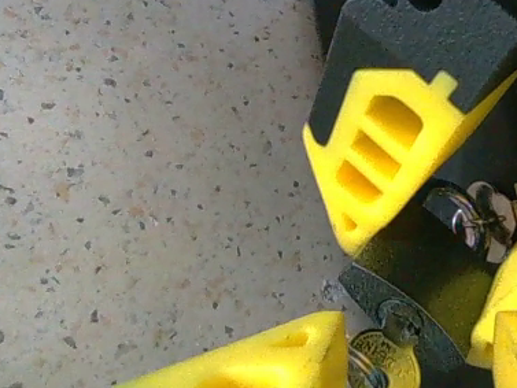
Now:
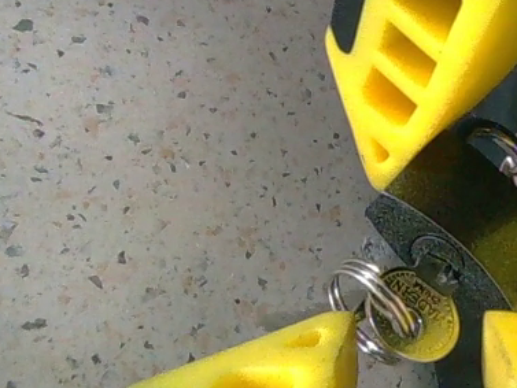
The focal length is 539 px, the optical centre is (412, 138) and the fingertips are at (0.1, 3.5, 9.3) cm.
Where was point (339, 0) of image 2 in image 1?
[317, 104]
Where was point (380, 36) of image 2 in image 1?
[352, 138]
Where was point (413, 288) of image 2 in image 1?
[381, 347]
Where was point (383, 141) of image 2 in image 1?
[352, 215]
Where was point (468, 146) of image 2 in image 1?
[425, 210]
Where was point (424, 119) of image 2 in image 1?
[389, 204]
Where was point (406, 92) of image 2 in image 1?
[374, 182]
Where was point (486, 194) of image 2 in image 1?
[441, 257]
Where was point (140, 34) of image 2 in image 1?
[108, 97]
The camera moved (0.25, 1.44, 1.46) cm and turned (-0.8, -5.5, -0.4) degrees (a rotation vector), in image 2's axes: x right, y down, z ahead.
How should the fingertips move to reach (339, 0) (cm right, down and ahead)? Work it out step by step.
In image 1: (317, 104)
Lens distortion: small
Corrected for the turn = (317, 104) rotated by (0.8, 5.5, 0.4) degrees = (370, 96)
Disparity in y = 96 - 0 = 96 px
Pixels from centre = 96 - 138 = -42 px
Depth = (focal length × move down - pixels from centre × move ahead) / disparity = (539 × 1.44 - (-42) × 1.46) / 96 = (776.16 - (-61.32)) / 96 = 837.48 / 96 = 8.7 cm
Right of the camera = (x - centre x) × depth / focal length = (339 - 412) × 8.7 / 539 = -1.2 cm
Down from the camera = (y - centre y) × depth / focal length = (0 - 138) × 8.7 / 539 = -2.2 cm
Offset = (right, down, depth) - fingertips = (-1.2, -2.2, 8.7) - (0.1, 3.5, 9.3) = (-1.3, -5.7, -0.6) cm
Is that point where the fingertips would close? no
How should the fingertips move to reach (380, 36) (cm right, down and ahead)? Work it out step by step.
In image 1: (352, 138)
Lens distortion: small
Corrected for the turn = (352, 138) rotated by (0.8, 5.5, 0.4) degrees = (404, 130)
Disparity in y = 130 - 36 = 94 px
Pixels from centre = 130 - 138 = -8 px
Depth = (focal length × move down - pixels from centre × move ahead) / disparity = (539 × 1.44 - (-8) × 1.46) / 94 = (776.16 - (-11.68)) / 94 = 787.84 / 94 = 8.4 cm
Right of the camera = (x - centre x) × depth / focal length = (380 - 412) × 8.4 / 539 = -0.5 cm
Down from the camera = (y - centre y) × depth / focal length = (36 - 138) × 8.4 / 539 = -1.6 cm
Offset = (right, down, depth) - fingertips = (-0.5, -1.6, 8.4) - (0.1, 3.5, 9.3) = (-0.6, -5.1, -0.9) cm
Is that point where the fingertips would close? no
